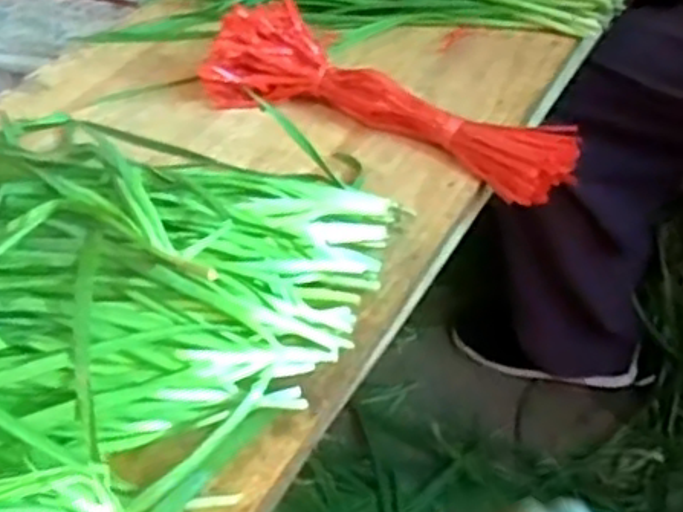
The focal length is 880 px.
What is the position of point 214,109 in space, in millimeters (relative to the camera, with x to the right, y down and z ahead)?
(-107, -125, 740)

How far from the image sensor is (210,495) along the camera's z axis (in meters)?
0.438

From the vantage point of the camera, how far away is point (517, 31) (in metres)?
0.778

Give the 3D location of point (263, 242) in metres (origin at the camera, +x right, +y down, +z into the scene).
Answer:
(-0.043, -0.008, 0.494)

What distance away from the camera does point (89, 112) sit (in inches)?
29.68

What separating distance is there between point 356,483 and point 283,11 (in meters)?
0.652

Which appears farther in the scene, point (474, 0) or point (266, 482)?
point (474, 0)

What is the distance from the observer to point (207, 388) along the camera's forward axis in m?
0.447

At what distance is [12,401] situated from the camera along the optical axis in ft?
1.541

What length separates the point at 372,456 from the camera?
1.204 m

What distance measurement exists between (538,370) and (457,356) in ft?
0.421

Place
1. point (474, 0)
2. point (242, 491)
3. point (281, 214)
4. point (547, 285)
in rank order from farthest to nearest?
point (547, 285), point (474, 0), point (281, 214), point (242, 491)

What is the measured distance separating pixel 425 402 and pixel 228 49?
74.7 cm

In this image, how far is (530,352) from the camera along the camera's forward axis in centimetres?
126.5

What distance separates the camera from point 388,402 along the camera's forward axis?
1291 millimetres

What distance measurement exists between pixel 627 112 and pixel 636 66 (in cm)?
6.2

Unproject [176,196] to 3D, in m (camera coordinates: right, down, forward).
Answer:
(-0.094, -0.035, 0.504)

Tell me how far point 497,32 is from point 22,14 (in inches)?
43.21

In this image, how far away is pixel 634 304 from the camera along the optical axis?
1.234 m

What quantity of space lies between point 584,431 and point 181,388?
86.4cm

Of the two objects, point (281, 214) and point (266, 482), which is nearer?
point (266, 482)

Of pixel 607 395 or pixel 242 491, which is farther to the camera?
pixel 607 395

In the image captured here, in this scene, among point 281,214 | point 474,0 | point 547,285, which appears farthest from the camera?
point 547,285
